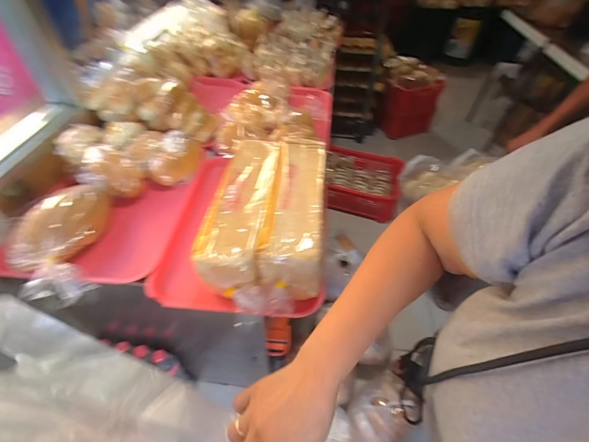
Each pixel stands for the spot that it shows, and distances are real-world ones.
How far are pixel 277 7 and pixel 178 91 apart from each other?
0.88 metres

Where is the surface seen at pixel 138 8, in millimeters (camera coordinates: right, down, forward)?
(-1030, -1409, 1985)

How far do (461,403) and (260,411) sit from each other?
18.0 cm

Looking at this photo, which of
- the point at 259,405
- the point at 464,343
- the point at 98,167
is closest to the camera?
the point at 464,343

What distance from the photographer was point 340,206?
156.4 centimetres

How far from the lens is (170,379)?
0.39 meters

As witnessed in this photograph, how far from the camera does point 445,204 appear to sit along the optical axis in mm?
304

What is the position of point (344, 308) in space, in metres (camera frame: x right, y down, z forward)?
(0.053, 0.093, 0.322)

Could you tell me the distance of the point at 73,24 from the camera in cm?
96.5

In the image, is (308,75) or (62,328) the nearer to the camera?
(62,328)

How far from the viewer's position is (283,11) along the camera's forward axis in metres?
1.32

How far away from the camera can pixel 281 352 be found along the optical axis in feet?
3.33

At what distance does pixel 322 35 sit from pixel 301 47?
186 millimetres

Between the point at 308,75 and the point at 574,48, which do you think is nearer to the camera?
the point at 308,75

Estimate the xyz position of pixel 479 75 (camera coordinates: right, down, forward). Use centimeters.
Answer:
(131.6, -103.9, 213.7)

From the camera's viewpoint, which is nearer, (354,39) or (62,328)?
(62,328)

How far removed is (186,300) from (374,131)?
1.78 m

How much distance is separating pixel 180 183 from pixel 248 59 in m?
0.59

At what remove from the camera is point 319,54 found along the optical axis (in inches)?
45.05

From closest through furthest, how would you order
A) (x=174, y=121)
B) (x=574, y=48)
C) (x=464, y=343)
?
(x=464, y=343) → (x=174, y=121) → (x=574, y=48)

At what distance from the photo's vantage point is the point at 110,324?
2.600 ft

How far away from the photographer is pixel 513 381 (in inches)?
7.61

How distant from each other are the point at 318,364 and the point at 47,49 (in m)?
0.81
